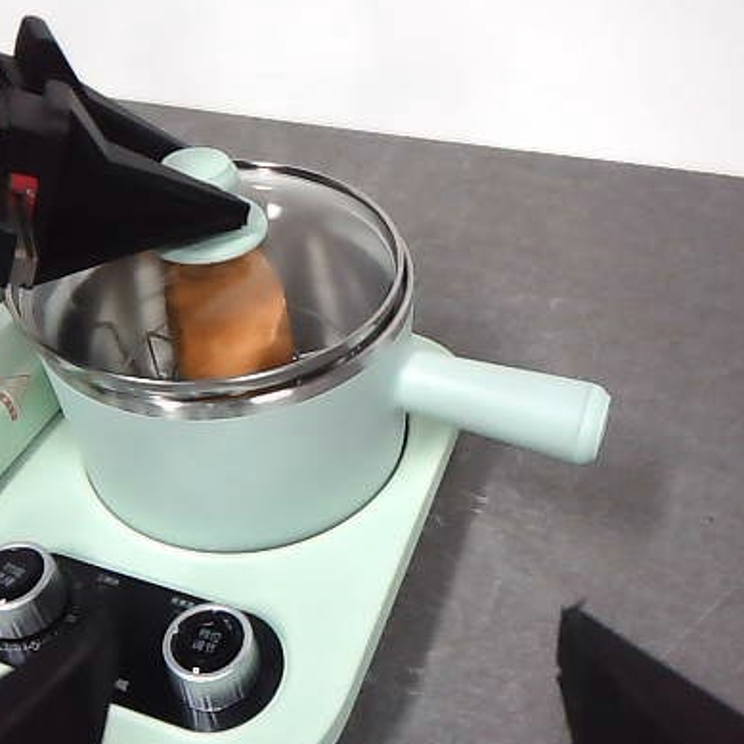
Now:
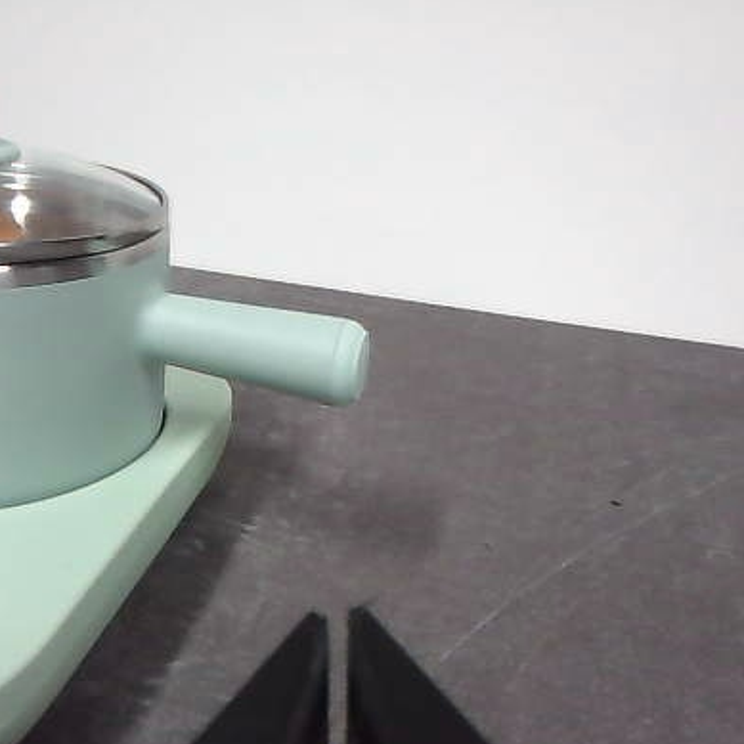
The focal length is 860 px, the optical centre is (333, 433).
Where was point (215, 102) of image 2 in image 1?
out of view
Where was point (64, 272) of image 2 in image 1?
[337, 377]
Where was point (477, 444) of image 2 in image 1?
[705, 381]
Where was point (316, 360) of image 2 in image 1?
[561, 432]
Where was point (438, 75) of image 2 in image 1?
out of view
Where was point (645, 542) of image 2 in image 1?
out of view
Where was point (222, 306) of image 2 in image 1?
[470, 366]
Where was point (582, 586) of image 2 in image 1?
out of view
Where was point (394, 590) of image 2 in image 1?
[620, 574]
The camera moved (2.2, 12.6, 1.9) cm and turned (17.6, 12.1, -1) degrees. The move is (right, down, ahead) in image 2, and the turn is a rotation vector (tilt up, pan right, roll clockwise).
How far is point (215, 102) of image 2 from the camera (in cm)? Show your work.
Match in image 1: out of view, so can't triangulate
Estimated depth ≈ 70.8 cm
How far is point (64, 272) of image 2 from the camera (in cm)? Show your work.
Match in image 1: (337, 377)
Lens distortion: small
Corrected for the turn = (337, 377) rotated by (-17.6, -12.1, 1) degrees = (147, 647)
Disparity in y = 647 - 272 = 375 px
Pixels from centre = 647 - 433 = 214 px
Depth = (focal length × move down - pixels from centre × move ahead) / disparity = (860 × 12.6 - 214 × 1.9) / 375 = (10836 - 406.6) / 375 = 10429.4 / 375 = 27.8 cm
